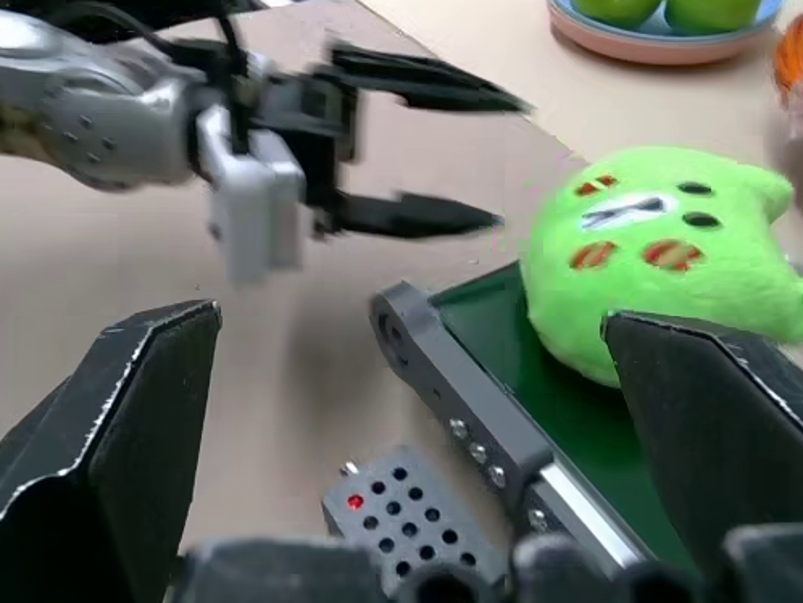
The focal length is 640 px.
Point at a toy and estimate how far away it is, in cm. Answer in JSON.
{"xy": [660, 229], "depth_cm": 22.1}
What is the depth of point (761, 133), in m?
0.444
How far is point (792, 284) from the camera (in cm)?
20.8
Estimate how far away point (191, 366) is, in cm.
8.7
